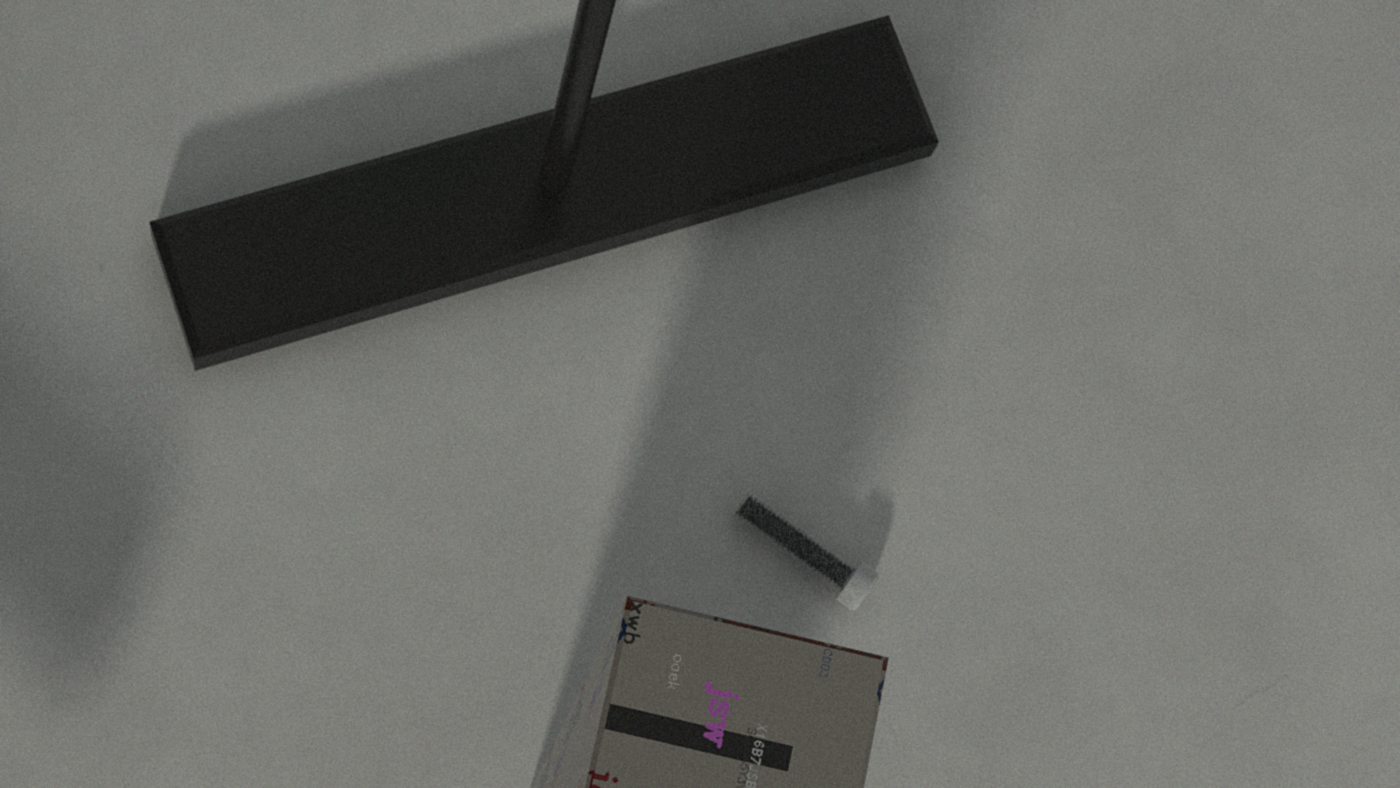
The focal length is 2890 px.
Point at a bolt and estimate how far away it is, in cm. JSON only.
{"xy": [811, 553], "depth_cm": 57.7}
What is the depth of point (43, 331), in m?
0.576
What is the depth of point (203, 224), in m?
0.574
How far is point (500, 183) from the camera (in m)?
0.585
